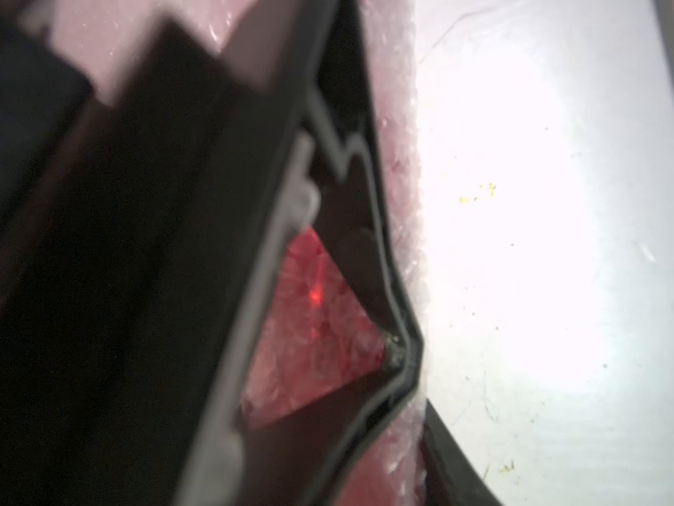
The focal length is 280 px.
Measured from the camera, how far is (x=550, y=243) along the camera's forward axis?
0.344 ft

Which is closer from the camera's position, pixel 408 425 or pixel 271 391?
pixel 408 425

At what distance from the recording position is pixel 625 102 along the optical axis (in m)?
0.096

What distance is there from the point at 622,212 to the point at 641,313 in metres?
0.033

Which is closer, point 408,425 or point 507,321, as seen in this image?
point 408,425

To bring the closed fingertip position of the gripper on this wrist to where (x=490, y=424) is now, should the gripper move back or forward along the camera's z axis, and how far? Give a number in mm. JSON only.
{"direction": "forward", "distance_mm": 19}

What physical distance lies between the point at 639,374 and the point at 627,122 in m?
0.081

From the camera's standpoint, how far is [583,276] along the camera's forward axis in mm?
103

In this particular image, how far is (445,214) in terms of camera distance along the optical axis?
113 mm

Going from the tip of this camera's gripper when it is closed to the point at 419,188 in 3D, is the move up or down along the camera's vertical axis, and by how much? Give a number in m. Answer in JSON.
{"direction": "up", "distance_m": 0.073}

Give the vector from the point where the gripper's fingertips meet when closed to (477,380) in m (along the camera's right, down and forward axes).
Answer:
(0.059, -0.002, 0.019)

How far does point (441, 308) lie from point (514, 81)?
0.083 meters

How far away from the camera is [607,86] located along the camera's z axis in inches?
3.83

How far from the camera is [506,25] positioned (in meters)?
0.103

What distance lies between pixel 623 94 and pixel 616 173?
0.080ft

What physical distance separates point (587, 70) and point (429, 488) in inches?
5.09

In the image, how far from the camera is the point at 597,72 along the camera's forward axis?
98mm

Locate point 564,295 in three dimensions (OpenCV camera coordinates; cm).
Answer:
(8.2, 1.4, 10.5)

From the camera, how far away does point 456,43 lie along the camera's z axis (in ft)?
0.353

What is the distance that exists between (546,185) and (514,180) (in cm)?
1.0

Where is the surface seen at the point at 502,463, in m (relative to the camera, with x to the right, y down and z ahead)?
(0.065, 0.078, 0.115)

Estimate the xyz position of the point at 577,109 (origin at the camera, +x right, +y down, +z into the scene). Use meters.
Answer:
(0.083, -0.047, 0.100)

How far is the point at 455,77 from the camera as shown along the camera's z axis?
0.355 feet

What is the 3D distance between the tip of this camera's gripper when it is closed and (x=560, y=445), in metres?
0.089

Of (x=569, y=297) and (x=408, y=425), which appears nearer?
(x=408, y=425)
